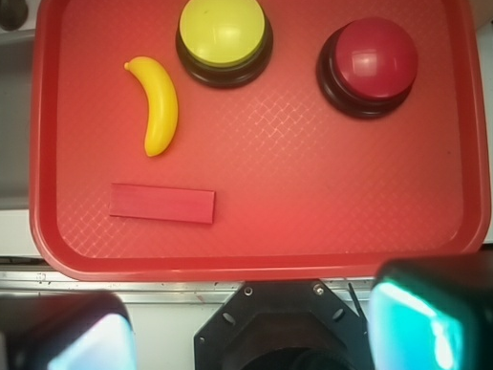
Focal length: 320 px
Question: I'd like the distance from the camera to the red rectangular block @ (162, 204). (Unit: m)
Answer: 0.28 m

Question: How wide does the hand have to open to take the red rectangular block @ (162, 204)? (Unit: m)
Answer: 0.03 m

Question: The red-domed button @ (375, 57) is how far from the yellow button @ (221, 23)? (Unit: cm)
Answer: 13 cm

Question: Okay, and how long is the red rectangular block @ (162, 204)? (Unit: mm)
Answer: 92 mm

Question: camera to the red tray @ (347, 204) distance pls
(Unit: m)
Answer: 0.29 m

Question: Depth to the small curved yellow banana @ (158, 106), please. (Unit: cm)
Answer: 27 cm

